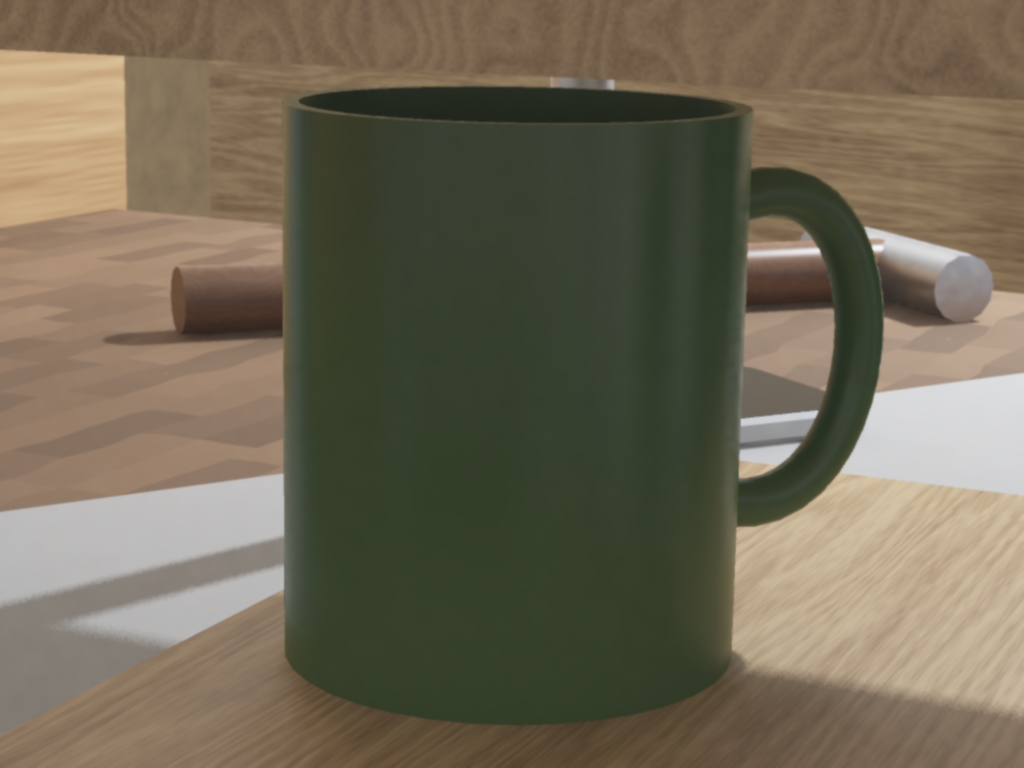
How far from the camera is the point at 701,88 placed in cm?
464.7

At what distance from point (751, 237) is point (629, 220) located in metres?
4.290

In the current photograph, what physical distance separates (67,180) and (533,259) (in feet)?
2.569

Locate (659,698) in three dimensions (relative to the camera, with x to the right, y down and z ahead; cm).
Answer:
(2.6, 5.6, 39.0)

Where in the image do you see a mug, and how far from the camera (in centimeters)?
(534, 393), 36.9 centimeters

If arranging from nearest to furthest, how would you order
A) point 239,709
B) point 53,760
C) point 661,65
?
point 661,65 → point 53,760 → point 239,709

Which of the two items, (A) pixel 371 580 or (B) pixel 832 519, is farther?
(B) pixel 832 519

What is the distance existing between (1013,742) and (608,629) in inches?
2.86

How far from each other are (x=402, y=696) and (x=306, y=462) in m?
0.045

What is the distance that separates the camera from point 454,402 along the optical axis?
370mm

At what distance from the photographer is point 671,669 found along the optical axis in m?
0.391

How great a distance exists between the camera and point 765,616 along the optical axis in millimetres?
444

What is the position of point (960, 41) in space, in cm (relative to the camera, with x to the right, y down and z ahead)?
(4.7, -3.6, 22.6)

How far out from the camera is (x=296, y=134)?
384 millimetres

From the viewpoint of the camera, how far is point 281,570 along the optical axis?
0.505 metres

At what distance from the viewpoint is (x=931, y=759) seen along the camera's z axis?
0.369m

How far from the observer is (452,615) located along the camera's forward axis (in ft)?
1.241

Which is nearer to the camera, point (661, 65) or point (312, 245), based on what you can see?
point (661, 65)
